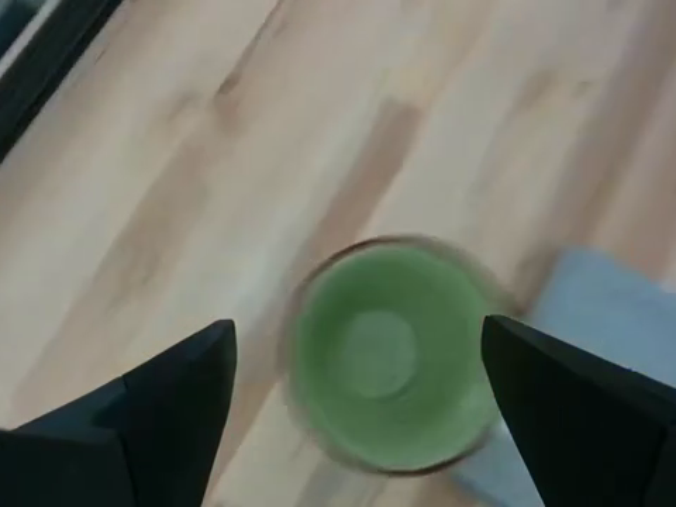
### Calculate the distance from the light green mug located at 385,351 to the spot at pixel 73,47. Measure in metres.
0.288 metres

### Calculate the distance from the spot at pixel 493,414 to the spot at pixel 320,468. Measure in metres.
0.127 metres

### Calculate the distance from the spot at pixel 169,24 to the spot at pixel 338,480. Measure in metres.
0.311 metres

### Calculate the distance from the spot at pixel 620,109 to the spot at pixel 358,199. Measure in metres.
0.186 metres

